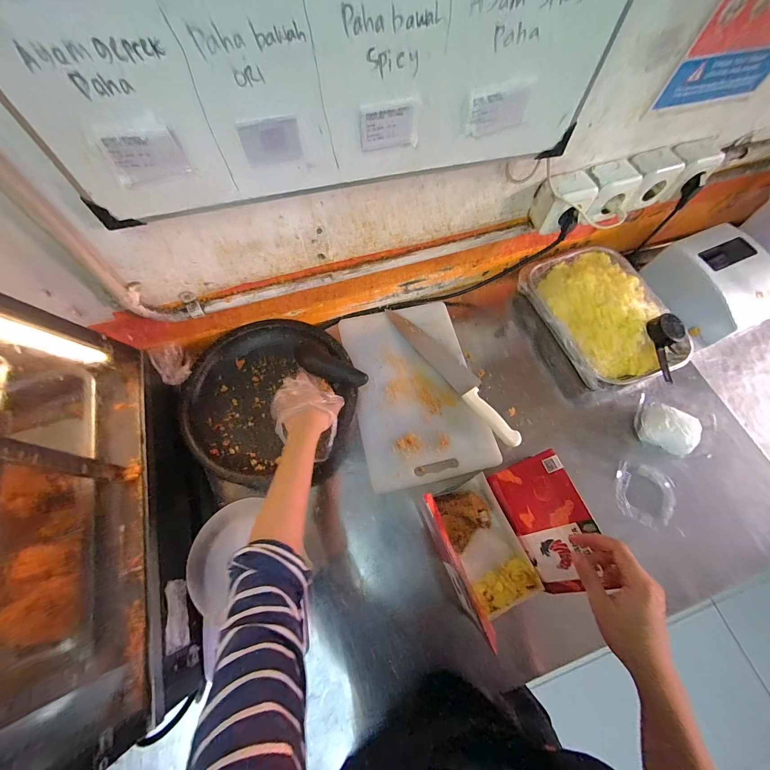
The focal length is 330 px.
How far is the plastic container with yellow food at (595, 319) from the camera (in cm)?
66.4
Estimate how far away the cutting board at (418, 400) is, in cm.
63.2
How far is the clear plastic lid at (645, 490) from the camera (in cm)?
55.6
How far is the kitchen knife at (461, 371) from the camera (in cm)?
63.7
